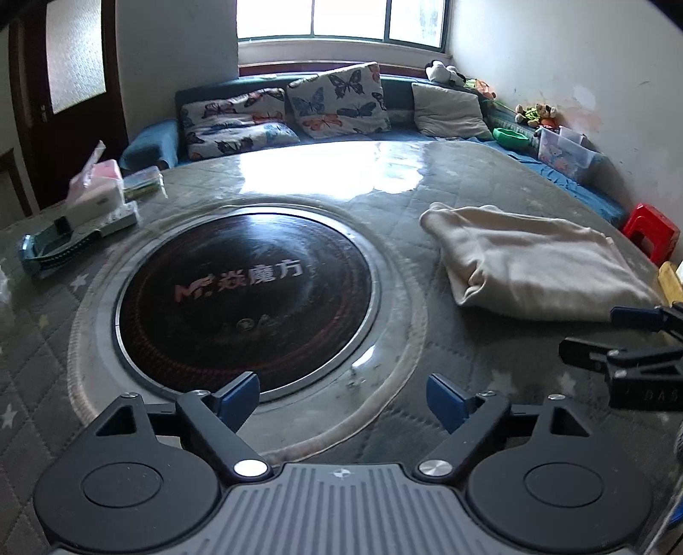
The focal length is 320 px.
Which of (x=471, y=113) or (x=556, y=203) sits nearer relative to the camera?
(x=556, y=203)

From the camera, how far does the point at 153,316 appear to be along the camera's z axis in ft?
0.745

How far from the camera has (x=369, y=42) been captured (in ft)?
6.816

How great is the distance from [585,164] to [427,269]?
1975 millimetres

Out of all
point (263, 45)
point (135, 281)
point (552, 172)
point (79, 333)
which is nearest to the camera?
point (79, 333)

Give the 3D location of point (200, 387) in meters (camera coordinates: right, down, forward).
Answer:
(-0.091, 0.055, 0.183)

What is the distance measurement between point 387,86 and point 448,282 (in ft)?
6.870

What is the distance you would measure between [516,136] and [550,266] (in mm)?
2092

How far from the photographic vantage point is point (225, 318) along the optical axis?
228 millimetres

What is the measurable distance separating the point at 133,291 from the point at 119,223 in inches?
5.18

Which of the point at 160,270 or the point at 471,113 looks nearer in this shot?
the point at 160,270

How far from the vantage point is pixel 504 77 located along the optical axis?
190.5 cm

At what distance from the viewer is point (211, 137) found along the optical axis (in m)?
1.381

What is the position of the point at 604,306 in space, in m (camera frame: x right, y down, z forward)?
(0.237, 0.006, 0.217)

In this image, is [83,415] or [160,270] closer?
[83,415]

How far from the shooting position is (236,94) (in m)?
1.508

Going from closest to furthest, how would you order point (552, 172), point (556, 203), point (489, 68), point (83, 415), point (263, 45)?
point (83, 415) → point (556, 203) → point (552, 172) → point (263, 45) → point (489, 68)

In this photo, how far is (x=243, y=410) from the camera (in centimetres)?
12.1

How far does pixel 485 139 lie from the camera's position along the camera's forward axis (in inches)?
73.47

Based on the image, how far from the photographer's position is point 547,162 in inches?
64.54

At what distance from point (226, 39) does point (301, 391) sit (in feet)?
7.027

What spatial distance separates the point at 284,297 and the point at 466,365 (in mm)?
144

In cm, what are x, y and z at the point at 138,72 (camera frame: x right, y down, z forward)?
(-123.6, -137.5, 123.6)
